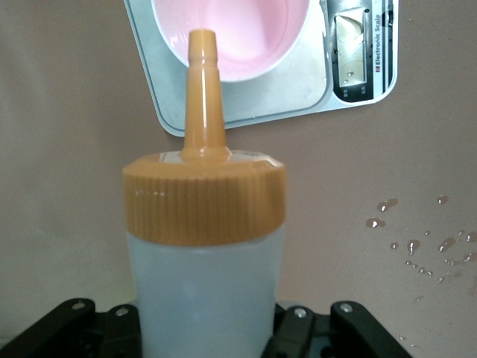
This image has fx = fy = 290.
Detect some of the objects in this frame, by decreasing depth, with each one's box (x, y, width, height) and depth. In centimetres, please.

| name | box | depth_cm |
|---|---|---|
| electronic scale | [124, 0, 274, 136] | 22.6 |
| pink bowl | [151, 0, 158, 81] | 21.1 |

